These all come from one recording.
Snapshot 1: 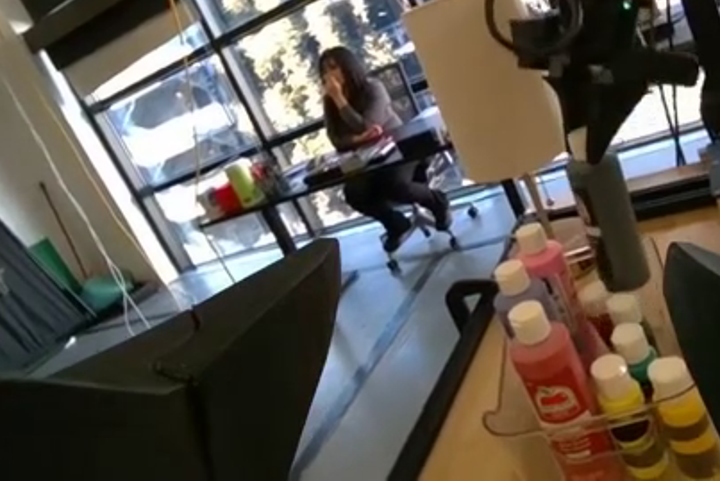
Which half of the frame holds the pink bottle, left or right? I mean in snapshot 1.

right

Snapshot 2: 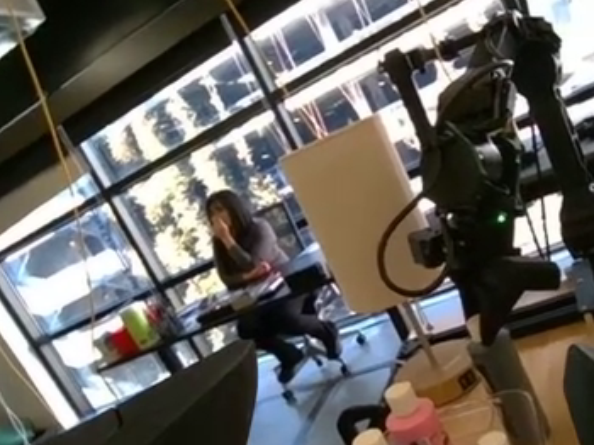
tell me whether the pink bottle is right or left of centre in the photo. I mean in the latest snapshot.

right

